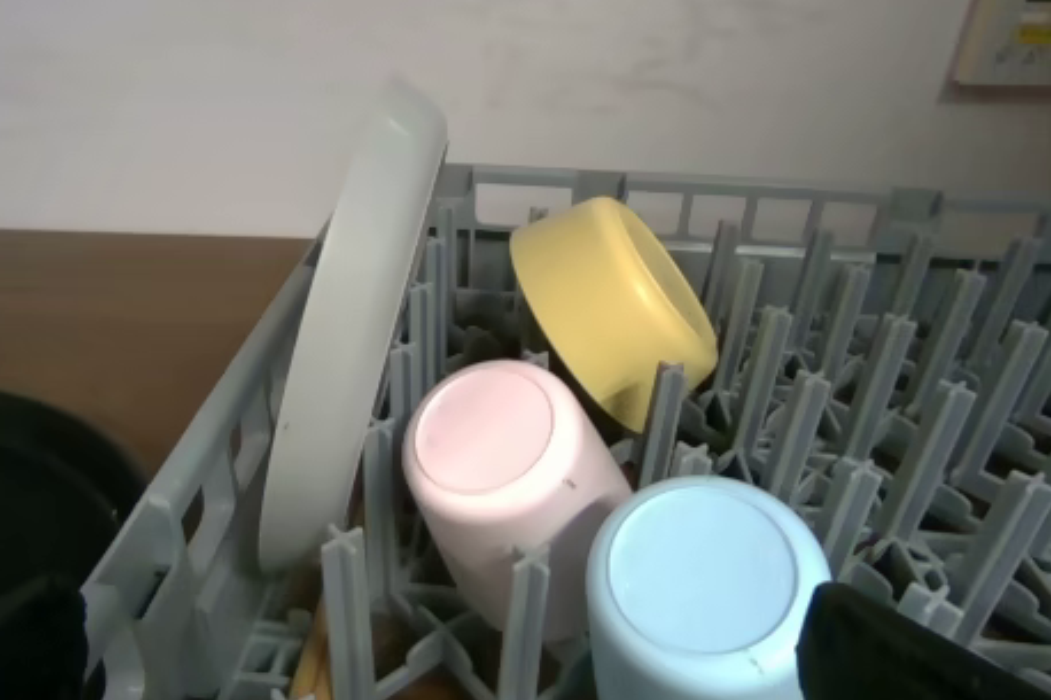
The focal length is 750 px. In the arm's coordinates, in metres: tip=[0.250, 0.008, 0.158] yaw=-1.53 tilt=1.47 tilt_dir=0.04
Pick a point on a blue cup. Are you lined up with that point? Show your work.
Blue cup: pixel (696, 588)
Going straight down, the gripper lands: below the picture
Offset right in the picture ≈ 0.064 m
Offset up in the picture ≈ 0.064 m
Picture right, in the arm's axes = (cos(yaw), sin(yaw)) = (cos(-1.53), sin(-1.53)) = (0.041, -0.999)
Picture up, in the arm's axes = (-sin(yaw), cos(yaw)) = (0.999, 0.041)
Move = offset right × picture right + offset up × picture up = 0.064 × (0.041, -0.999) + 0.064 × (0.999, 0.041) = (0.067, -0.061) m
Goal = tip + move = (0.250, 0.008) + (0.067, -0.061) = (0.317, -0.053) m
Length of the move = √(0.067² + (-0.061)²) = 0.091 m
Lined up (within 0.02 m)? 0.091 ≥ 0.02, so no
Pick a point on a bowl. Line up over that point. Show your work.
Bowl: pixel (616, 299)
Going straight down, the gripper lands: below the picture
Offset right in the picture ≈ 0.076 m
Offset up in the picture ≈ 0.230 m
Picture right, in the arm's axes = (cos(yaw), sin(yaw)) = (cos(-1.53), sin(-1.53)) = (0.041, -0.999)
Picture up, in the arm's axes = (-sin(yaw), cos(yaw)) = (0.999, 0.041)
Move = offset right × picture right + offset up × picture up = 0.076 × (0.041, -0.999) + 0.230 × (0.999, 0.041) = (0.233, -0.066) m
Goal = tip + move = (0.250, 0.008) + (0.233, -0.066) = (0.483, -0.058) m
Length of the move = √(0.233² + (-0.066)²) = 0.242 m
Already lined up (within 0.02 m)? 0.242 ≥ 0.02, so no
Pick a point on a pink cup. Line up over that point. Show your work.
Pink cup: pixel (503, 464)
Going straight down, the gripper lands: below the picture
Offset right in the picture ≈ 0.019 m
Offset up in the picture ≈ 0.108 m
Picture right, in the arm's axes = (cos(yaw), sin(yaw)) = (cos(-1.53), sin(-1.53)) = (0.041, -0.999)
Picture up, in the arm's axes = (-sin(yaw), cos(yaw)) = (0.999, 0.041)
Move = offset right × picture right + offset up × picture up = 0.019 × (0.041, -0.999) + 0.108 × (0.999, 0.041) = (0.109, -0.015) m
Goal = tip + move = (0.250, 0.008) + (0.109, -0.015) = (0.359, -0.007) m
Length of the move = √(0.109² + (-0.015)²) = 0.110 m
Already lined up (within 0.02 m)? 0.110 ≥ 0.02, so no
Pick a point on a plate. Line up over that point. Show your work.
Plate: pixel (354, 322)
Going straight down, the gripper lands: below the picture
Offset right in the picture ≈ -0.024 m
Offset up in the picture ≈ 0.120 m
Picture right, in the arm's axes = (cos(yaw), sin(yaw)) = (cos(-1.53), sin(-1.53)) = (0.041, -0.999)
Picture up, in the arm's axes = (-sin(yaw), cos(yaw)) = (0.999, 0.041)
Move = offset right × picture right + offset up × picture up = -0.024 × (0.041, -0.999) + 0.120 × (0.999, 0.041) = (0.119, 0.029) m
Goal = tip + move = (0.250, 0.008) + (0.119, 0.029) = (0.369, 0.037) m
Length of the move = √(0.119² + 0.029²) = 0.122 m
Already lined up (within 0.02 m)? 0.122 ≥ 0.02, so no
